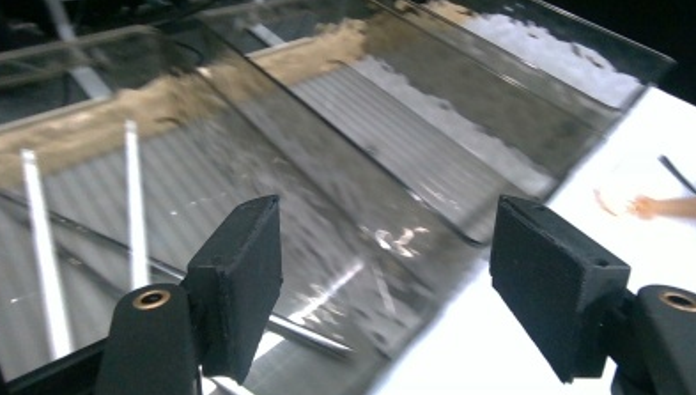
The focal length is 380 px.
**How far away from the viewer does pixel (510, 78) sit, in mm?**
Approximately 313 millimeters.

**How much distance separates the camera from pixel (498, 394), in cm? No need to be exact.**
Approximately 21 centimeters.

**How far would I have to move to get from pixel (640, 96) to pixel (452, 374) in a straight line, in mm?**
Approximately 271 millimeters.

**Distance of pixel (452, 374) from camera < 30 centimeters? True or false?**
True.

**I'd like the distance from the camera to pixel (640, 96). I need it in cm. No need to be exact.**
Approximately 31 centimeters.

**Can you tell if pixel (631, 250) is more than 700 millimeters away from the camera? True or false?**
False.

